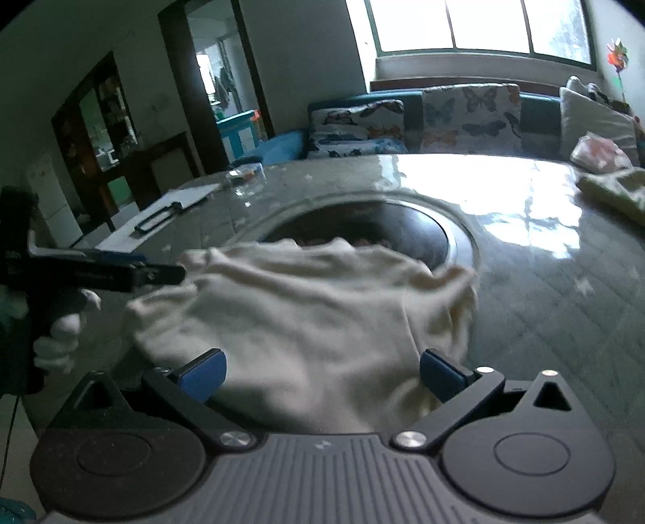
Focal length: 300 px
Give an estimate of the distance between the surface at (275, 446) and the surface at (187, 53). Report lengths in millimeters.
It's about 3083 mm.

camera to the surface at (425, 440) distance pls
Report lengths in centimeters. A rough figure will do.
Maybe 5 cm.

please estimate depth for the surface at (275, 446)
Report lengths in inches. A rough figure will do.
It's roughly 2 in from the lens.

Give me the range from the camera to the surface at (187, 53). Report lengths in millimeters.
The camera is 1942 mm from the surface at (187, 53).

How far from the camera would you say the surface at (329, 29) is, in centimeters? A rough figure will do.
Looks like 149 cm.

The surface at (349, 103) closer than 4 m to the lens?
yep

